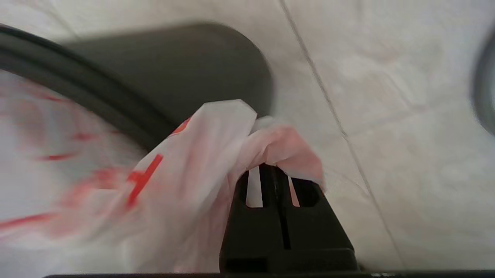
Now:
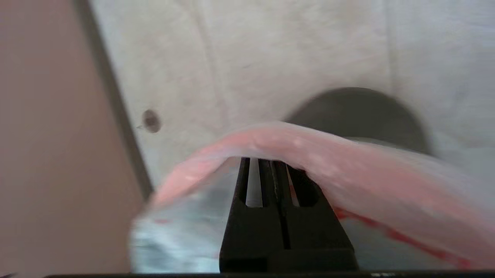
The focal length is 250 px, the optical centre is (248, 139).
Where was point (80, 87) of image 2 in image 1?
out of view
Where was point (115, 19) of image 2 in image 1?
out of view
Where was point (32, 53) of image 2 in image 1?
out of view
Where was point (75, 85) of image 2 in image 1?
out of view
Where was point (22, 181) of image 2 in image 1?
out of view
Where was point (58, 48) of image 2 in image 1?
out of view
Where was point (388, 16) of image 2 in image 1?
out of view
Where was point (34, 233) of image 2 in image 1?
out of view
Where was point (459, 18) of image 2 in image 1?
out of view
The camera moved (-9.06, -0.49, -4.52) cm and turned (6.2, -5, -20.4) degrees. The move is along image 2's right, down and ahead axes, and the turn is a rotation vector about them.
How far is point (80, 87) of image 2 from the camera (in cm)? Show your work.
Match in image 1: out of view, so can't triangulate
Depth ≈ 56.3 cm
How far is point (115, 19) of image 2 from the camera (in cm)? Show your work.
Match in image 1: out of view, so can't triangulate
Depth ≈ 57.0 cm
